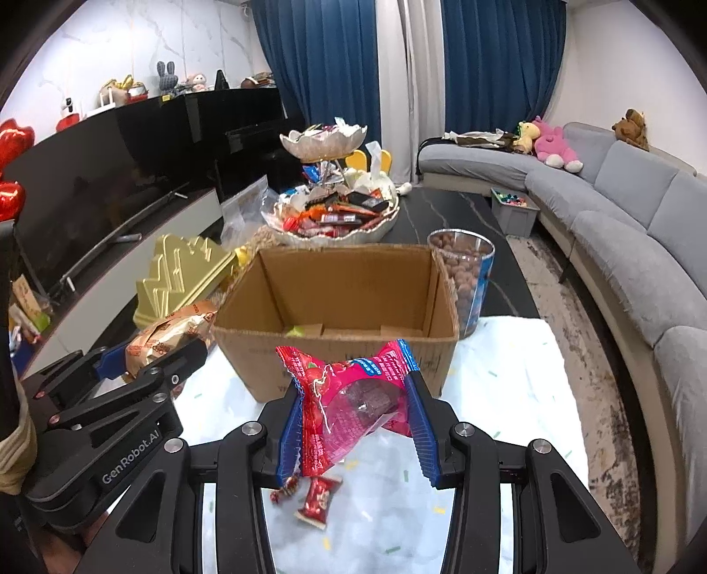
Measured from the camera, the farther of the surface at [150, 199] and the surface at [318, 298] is the surface at [150, 199].
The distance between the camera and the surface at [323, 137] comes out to 46.3 centimetres.
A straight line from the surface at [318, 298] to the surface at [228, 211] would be 31.4 centimetres long.
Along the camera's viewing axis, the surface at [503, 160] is 145.5 centimetres out.
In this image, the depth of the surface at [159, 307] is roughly 32.2 centimetres.
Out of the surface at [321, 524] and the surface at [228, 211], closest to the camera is the surface at [321, 524].
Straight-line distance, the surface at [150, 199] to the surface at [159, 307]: 150.1 centimetres.
